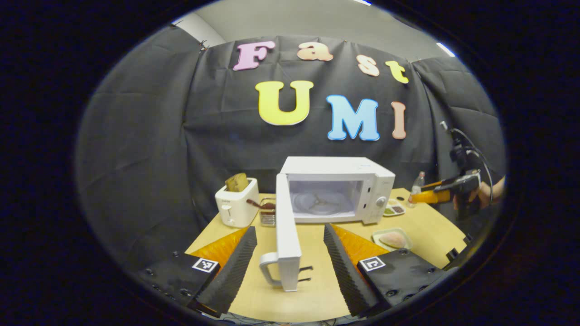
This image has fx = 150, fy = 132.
how much farther is the surface at [191, 96] compared to the surface at [251, 221]
Give it in cm. -> 11.8 cm
